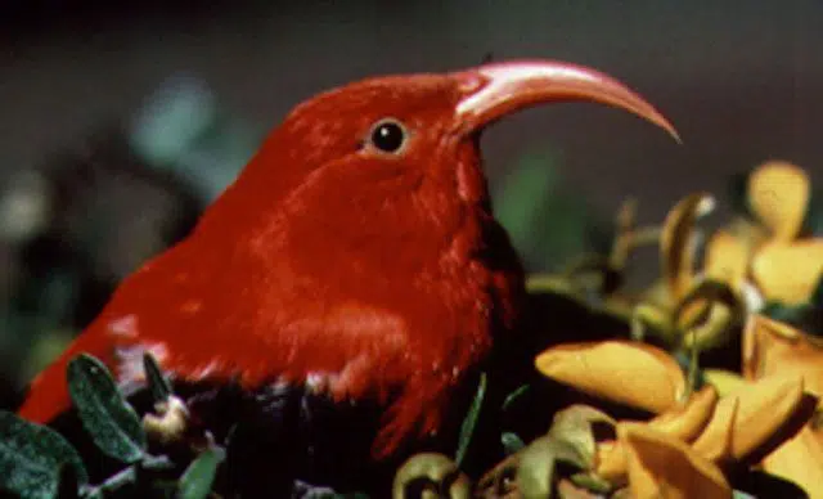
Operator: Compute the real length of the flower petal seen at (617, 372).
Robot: 1.9 cm
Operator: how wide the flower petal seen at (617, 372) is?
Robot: 0.8 cm
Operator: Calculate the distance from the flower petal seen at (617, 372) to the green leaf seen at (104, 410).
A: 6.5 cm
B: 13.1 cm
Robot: A
